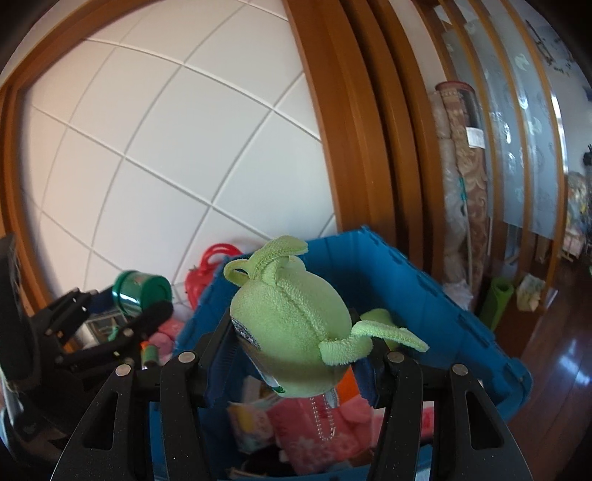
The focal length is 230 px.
Pixel (x=376, y=348) appears at a camera distance of 8.3 cm.
In the real scene, pixel (x=141, y=154) and the lime-green one-eyed plush toy at (x=296, y=333) are separated by 88.9 cm, point to point.
Of pixel (x=411, y=379) and the lime-green one-eyed plush toy at (x=296, y=333), the lower depth value goes to pixel (x=411, y=379).
The z-distance from the camera to pixel (x=141, y=154) is 65.4 cm.
From the look of it, pixel (x=248, y=210) is 80.9 cm from the camera.
